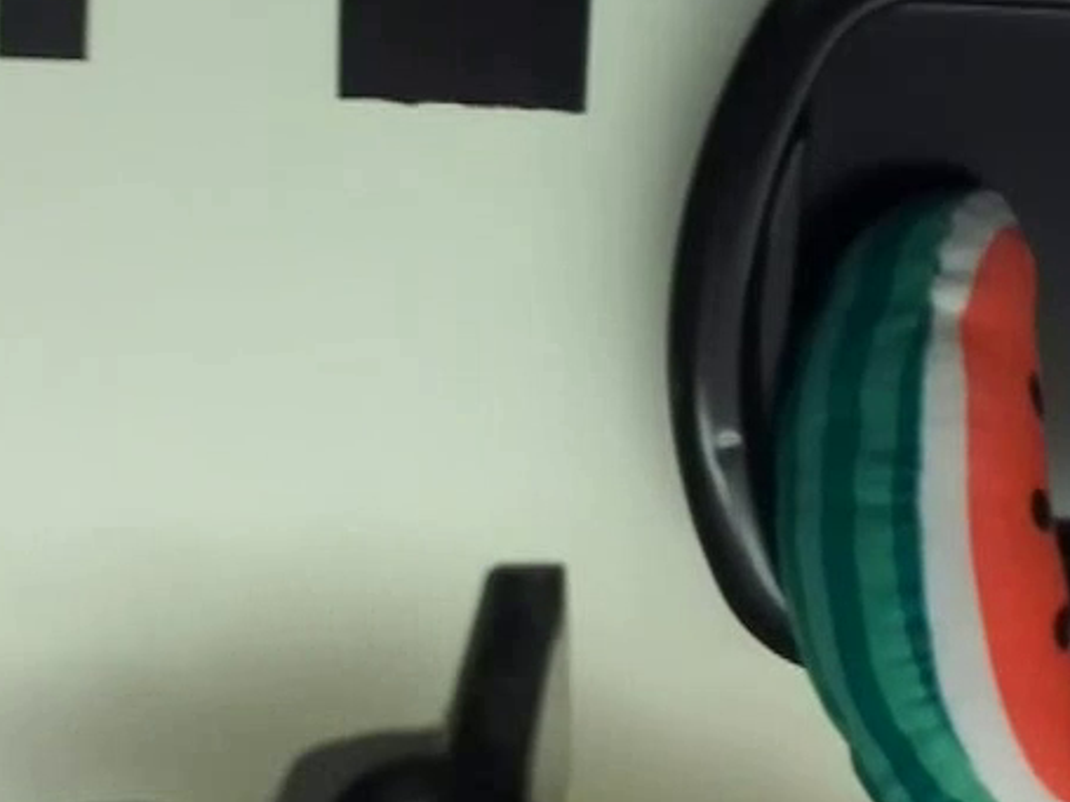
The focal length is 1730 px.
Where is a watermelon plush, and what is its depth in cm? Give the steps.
Location: (918, 532)
Edge pixels: (780, 561), (1052, 524)
Span in the image = √((1052 − 780)² + (561 − 524)²) = 275 px
Actual span ≈ 5.1 cm
Distance from the camera = focal length × actual span ÷ span in the image = 1730 × 5.1 ÷ 275 = 32.1 cm
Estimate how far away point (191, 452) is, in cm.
36.7
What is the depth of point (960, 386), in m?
0.31
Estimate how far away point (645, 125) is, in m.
0.35
